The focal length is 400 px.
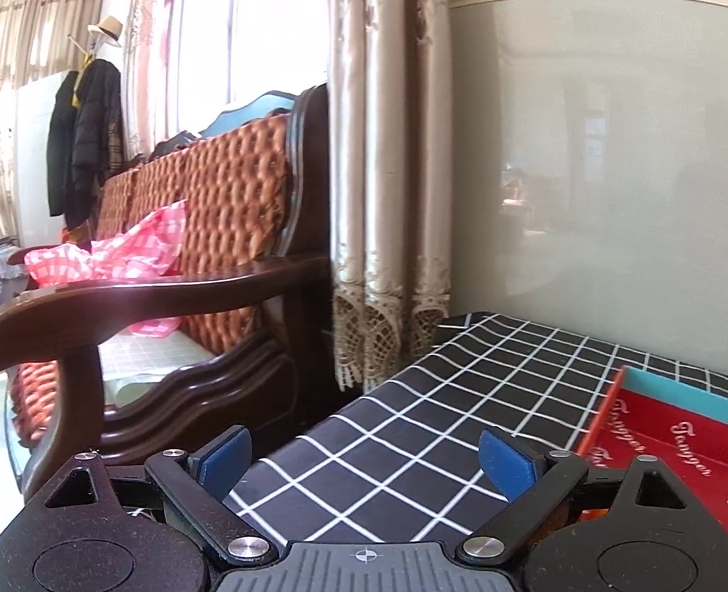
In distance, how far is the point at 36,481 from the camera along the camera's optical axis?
1.145 ft

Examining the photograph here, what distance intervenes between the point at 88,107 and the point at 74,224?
1.983 feet

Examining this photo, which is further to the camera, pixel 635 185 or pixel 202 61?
pixel 202 61

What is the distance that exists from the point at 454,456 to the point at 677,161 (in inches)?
18.57

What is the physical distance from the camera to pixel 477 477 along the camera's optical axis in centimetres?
24.7

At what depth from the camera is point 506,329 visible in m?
0.52

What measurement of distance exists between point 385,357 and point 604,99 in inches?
19.58

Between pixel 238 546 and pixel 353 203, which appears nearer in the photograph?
pixel 238 546

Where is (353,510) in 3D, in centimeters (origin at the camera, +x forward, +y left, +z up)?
(22.0, 0.7, -13.0)

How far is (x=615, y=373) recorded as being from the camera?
0.38m

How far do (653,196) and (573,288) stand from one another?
18.0cm

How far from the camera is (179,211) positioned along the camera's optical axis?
914mm

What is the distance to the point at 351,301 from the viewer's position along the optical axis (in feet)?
1.93

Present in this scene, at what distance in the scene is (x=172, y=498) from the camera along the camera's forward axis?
0.07 metres

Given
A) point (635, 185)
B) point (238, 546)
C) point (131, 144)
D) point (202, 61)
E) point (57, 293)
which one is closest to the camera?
point (238, 546)

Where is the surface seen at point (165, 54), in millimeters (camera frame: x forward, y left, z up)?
(1336, 838, 1058)

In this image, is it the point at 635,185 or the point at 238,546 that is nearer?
the point at 238,546

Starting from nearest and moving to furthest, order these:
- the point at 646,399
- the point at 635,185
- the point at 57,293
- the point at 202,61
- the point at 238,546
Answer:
the point at 238,546
the point at 646,399
the point at 57,293
the point at 635,185
the point at 202,61

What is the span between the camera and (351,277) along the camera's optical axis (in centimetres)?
58.0

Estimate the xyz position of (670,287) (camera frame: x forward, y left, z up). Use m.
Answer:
(0.421, -0.410, 0.022)

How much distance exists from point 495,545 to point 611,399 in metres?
0.25

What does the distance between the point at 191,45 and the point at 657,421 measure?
1735 mm

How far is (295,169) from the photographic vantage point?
660mm
